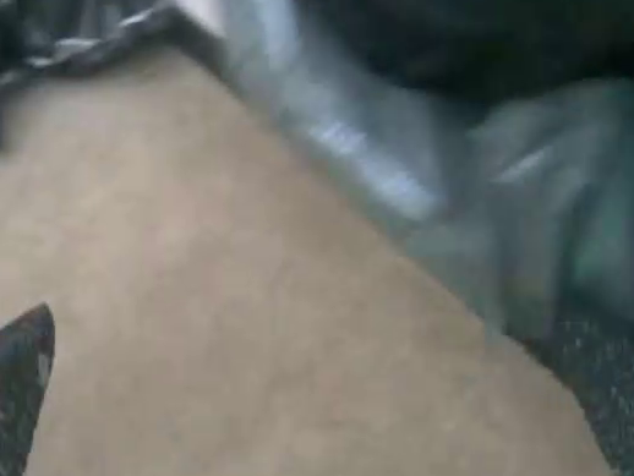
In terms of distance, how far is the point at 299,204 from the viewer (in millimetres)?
787

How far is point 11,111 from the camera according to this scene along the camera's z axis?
0.879m

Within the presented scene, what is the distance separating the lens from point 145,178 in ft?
2.645

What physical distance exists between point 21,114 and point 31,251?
0.235 m

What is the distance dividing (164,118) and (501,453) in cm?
57.5

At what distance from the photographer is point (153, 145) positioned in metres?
0.842

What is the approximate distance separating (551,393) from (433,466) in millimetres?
145

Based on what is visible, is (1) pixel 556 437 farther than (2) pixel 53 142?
No

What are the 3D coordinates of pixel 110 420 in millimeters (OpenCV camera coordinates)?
(-215, 142, 590)

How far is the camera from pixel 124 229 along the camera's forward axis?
0.749 meters

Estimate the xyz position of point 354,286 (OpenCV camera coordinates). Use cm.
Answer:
(4.2, 4.5, 71.2)

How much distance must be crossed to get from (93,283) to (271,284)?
216 millimetres

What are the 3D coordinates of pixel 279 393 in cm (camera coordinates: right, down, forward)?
(-4.1, 12.4, 62.2)

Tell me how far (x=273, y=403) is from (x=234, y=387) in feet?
0.147

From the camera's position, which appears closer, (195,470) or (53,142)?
(195,470)

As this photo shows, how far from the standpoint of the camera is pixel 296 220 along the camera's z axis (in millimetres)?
769

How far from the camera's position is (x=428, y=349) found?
665 mm

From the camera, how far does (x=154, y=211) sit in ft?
2.528

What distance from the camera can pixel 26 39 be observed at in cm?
92.6

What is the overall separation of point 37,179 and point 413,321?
1.737 feet
